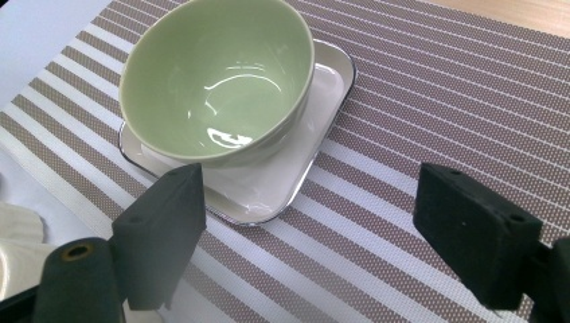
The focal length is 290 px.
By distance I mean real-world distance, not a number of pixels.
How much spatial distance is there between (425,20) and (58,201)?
335mm

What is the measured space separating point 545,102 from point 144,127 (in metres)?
0.264

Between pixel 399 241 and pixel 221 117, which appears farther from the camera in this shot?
pixel 221 117

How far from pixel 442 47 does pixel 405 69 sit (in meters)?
0.035

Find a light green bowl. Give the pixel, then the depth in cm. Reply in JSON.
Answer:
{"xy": [215, 74], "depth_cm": 22.9}

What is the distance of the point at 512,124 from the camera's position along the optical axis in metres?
0.197

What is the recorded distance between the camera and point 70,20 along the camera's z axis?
319 millimetres

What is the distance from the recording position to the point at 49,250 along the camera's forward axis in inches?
6.95

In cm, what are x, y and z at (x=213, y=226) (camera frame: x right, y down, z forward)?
(-5.0, 4.6, 20.5)

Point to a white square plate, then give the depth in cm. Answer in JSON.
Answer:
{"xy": [282, 175], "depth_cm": 20.7}

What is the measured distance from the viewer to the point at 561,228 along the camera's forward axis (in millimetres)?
170

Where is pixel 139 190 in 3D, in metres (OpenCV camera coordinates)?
(-0.112, 0.023, 0.225)

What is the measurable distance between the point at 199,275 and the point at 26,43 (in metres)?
0.327

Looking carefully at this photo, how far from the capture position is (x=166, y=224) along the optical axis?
7.2 cm

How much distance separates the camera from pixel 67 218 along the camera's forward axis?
227 mm

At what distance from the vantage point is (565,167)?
182 mm

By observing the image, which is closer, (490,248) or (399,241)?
(490,248)

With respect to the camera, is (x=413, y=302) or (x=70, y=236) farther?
(x=70, y=236)

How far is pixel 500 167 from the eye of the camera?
18.8 cm
